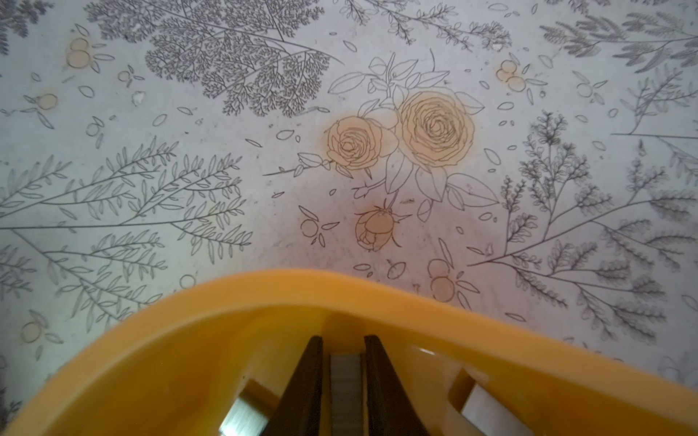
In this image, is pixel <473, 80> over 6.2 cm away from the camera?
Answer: Yes.
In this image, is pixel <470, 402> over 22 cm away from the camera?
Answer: No.
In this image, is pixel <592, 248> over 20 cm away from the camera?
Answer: No.
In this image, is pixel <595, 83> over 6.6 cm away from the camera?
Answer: Yes.
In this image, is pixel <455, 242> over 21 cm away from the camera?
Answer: No.
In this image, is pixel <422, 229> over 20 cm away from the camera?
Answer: No.
